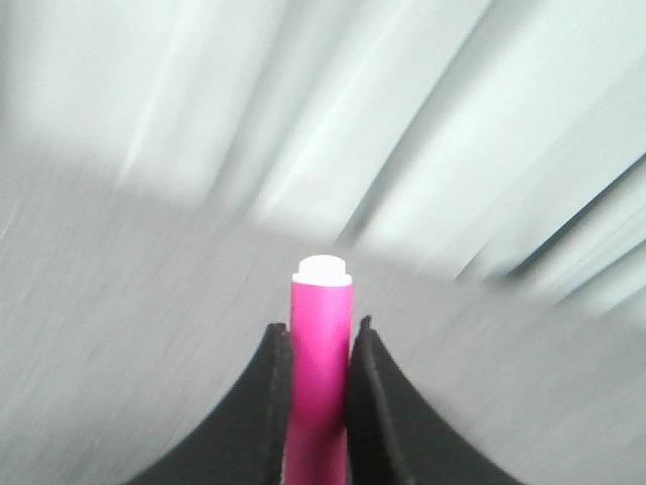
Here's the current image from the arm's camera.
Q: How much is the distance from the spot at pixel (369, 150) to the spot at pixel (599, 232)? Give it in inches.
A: 11.5
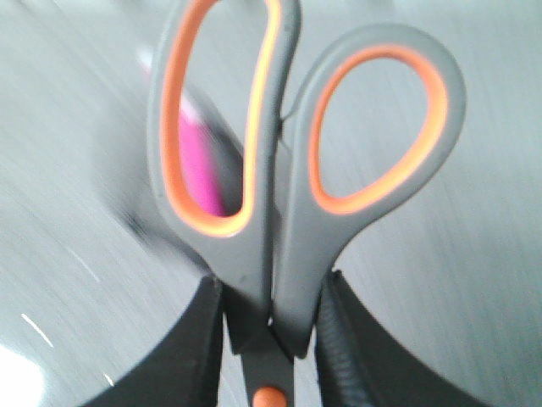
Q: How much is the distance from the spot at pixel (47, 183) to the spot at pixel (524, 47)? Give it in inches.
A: 19.0
